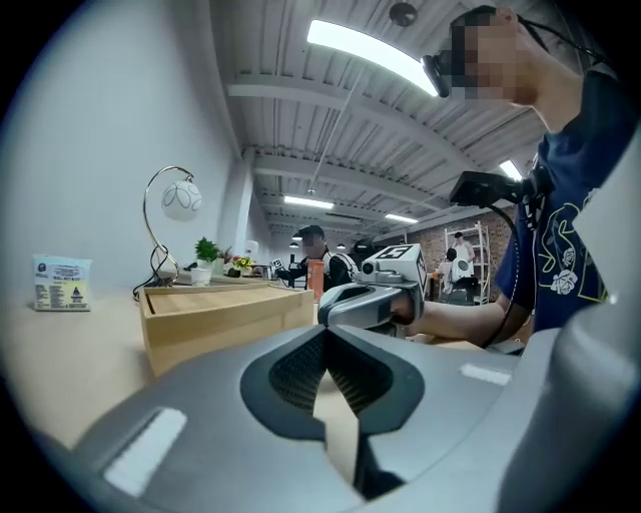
What depth would a depth sensor at the camera report for point x=327, y=174, in cm? Tell me briefly. Depth: 312 cm.
Of point x=363, y=164 and point x=359, y=114, which one is farther from the camera? Tell me briefly. Point x=363, y=164 is the farther one.
How far is point x=359, y=114 from point x=308, y=162, in cm? Tell me briefly. Roughly 168 cm in a straight line.
From this vantage point, how far off is point x=317, y=175, in cm? Tell me briefly. 308 cm.
Depth estimate for point x=308, y=162, please. Measure in cm. Tell me briefly. About 306 cm.
How far away from the viewer does point x=231, y=174 sit, in cm? Tell me briefly. Maybe 235 cm.
Point x=437, y=185 — depth, in cm? Tell me briefly. Somewhere near 336 cm.
How much is the distance from point x=317, y=175 to point x=327, y=174, in cm? Tell me briefly. Just about 21 cm.
